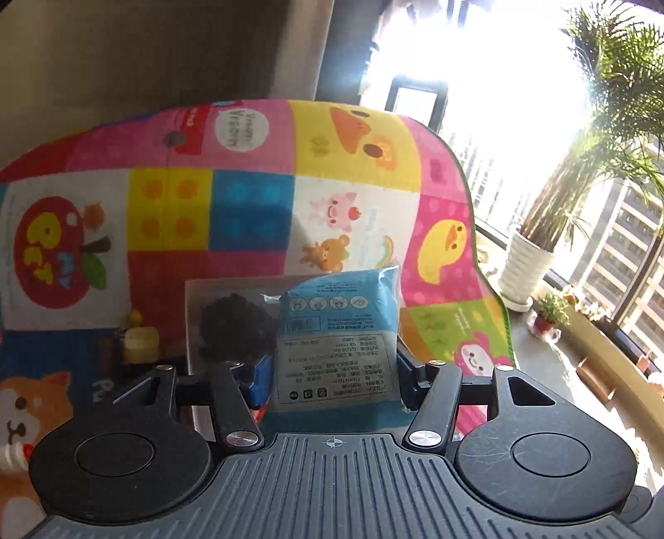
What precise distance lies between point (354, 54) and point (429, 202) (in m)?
0.647

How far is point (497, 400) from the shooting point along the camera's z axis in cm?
7.2

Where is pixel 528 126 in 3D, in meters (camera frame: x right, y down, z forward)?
(1.345, -1.013, 1.642)

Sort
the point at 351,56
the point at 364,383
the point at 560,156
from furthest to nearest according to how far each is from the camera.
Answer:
the point at 560,156, the point at 351,56, the point at 364,383

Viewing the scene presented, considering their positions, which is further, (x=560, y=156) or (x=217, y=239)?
(x=560, y=156)

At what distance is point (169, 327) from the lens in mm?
323

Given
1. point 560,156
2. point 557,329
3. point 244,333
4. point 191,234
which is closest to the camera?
point 244,333

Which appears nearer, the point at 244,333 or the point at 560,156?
the point at 244,333

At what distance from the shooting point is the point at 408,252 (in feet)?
1.597

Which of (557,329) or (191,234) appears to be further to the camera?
(557,329)

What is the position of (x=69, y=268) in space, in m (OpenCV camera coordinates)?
(-0.305, -0.006, 0.262)

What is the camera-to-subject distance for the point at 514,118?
5.721 feet

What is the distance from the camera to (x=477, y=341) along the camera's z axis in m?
0.488

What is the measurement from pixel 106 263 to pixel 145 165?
121 mm

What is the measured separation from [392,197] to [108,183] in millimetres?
378

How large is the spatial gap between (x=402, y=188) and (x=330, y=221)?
0.411 feet

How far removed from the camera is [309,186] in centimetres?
37.9

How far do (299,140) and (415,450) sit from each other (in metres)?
0.385

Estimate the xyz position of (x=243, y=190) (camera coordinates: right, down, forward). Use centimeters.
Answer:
(-10.4, -9.7, 34.4)

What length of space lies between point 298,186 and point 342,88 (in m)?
0.655

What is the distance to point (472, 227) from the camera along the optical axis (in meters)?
0.542

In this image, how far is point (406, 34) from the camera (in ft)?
5.847

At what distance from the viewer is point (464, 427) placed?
11.12 inches
